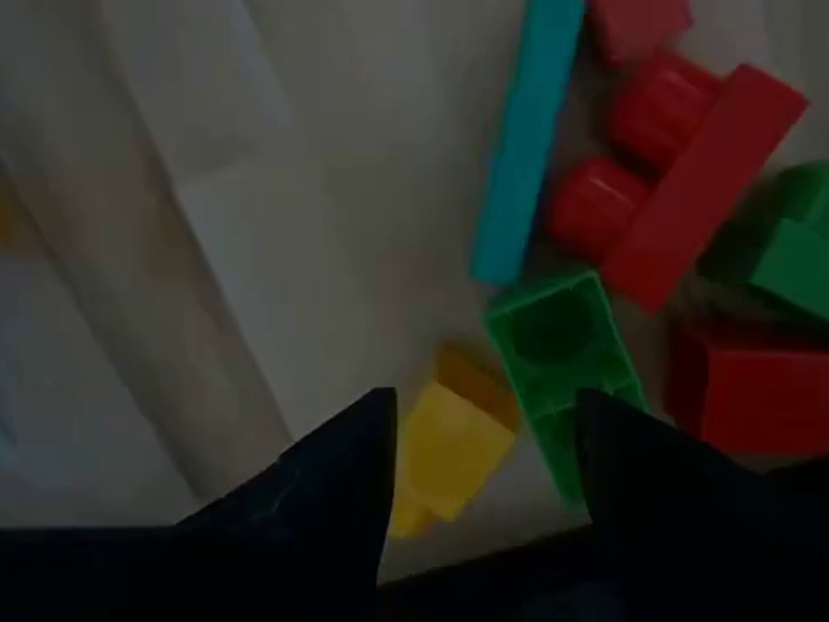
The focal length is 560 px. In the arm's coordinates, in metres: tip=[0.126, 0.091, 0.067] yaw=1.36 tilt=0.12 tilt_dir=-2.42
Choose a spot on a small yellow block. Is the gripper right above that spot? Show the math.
Small yellow block: pixel (446, 441)
Spot straight below the gripper: (491, 329)
Error right in the picture ~ -0.013 m
Error up in the picture ~ -0.035 m
Picture right, in the arm's axes = (cos(yaw), sin(yaw)) = (cos(1.36), sin(1.36)) = (0.209, 0.978)
Picture up, in the arm's axes = (-sin(yaw), cos(yaw)) = (-0.978, 0.209)
Move = error right * picture right + error up * picture up = -0.013 * (0.209, 0.978) + (-0.035) * (-0.978, 0.209) = (0.032, -0.020) m
Target = tip + move = (0.126, 0.091) + (0.032, -0.020) = (0.158, 0.071) m
Length of the move = sqrt(0.032**2 + (-0.020)**2) = 0.038 m
Lined up (within 0.02 m)? 0.038 >= 0.02, so no
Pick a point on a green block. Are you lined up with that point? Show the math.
Green block: pixel (558, 351)
Spot straight below the gripper: (491, 329)
Error right in the picture ~ 0.021 m
Error up in the picture ~ -0.012 m
Picture right, in the arm's axes = (cos(yaw), sin(yaw)) = (cos(1.36), sin(1.36)) = (0.209, 0.978)
Picture up, in the arm's axes = (-sin(yaw), cos(yaw)) = (-0.978, 0.209)
Move = error right * picture right + error up * picture up = 0.021 * (0.209, 0.978) + (-0.012) * (-0.978, 0.209) = (0.016, 0.018) m
Target = tip + move = (0.126, 0.091) + (0.016, 0.018) = (0.142, 0.109) m
Length of the move = sqrt(0.016**2 + 0.018**2) = 0.024 m
Lined up (within 0.02 m)? 0.024 >= 0.02, so no
